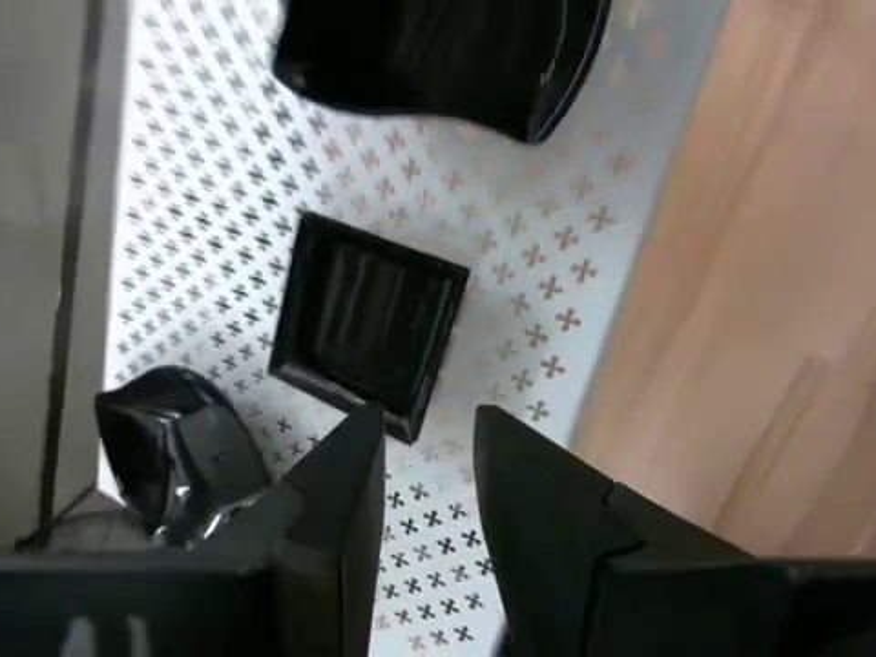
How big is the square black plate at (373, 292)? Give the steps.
Physical size ≈ 6.0 cm
Edge pixels: (333, 404), (387, 241)
Apparent size = √((387 − 333)² + (404 − 241)²) = 172 px
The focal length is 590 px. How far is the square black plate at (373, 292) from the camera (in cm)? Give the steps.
Depth = focal length × physical size / apparent size = 590 × 6.0 / 172 = 20.6 cm
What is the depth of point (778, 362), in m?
0.277
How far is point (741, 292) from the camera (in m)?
0.278
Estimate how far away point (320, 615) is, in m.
0.047
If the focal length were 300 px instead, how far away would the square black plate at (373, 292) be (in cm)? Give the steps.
Depth = focal length × physical size / apparent size = 300 × 6.0 / 172 = 10.5 cm
